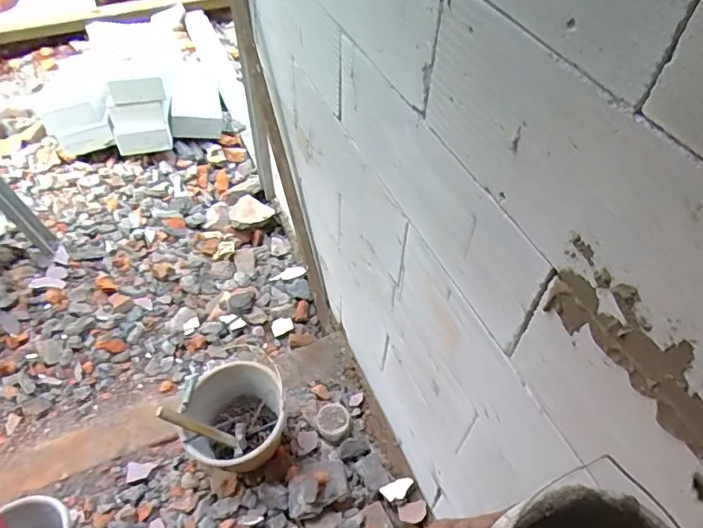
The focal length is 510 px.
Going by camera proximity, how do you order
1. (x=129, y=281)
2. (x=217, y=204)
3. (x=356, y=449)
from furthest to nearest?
(x=217, y=204) > (x=129, y=281) > (x=356, y=449)

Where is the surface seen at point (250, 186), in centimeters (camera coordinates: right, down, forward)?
(-43.0, -33.2, 219.0)

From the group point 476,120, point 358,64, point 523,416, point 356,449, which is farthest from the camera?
point 356,449

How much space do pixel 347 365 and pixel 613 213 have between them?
49.72 inches

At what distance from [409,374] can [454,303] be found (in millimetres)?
369

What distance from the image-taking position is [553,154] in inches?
20.22

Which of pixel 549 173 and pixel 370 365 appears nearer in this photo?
pixel 549 173

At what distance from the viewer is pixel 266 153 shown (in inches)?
76.46

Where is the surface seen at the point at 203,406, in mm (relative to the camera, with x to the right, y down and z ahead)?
(-402, 387, 1398)

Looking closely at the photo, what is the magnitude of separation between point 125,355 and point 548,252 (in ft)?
4.760

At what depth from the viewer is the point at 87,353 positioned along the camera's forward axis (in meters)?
1.620

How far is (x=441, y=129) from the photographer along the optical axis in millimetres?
716

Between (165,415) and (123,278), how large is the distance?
0.719 meters

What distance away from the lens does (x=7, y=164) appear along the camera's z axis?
6.869 feet

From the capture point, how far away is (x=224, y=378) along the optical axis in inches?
55.73

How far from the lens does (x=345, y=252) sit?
1394 millimetres

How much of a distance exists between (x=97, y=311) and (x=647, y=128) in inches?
67.11

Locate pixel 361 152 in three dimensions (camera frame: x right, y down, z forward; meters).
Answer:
(0.021, -0.227, 1.047)

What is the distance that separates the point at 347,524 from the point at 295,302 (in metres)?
0.735

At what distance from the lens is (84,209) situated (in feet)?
6.552

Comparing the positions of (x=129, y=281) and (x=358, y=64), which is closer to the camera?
(x=358, y=64)

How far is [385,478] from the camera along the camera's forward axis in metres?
1.437

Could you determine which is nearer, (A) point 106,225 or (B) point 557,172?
(B) point 557,172
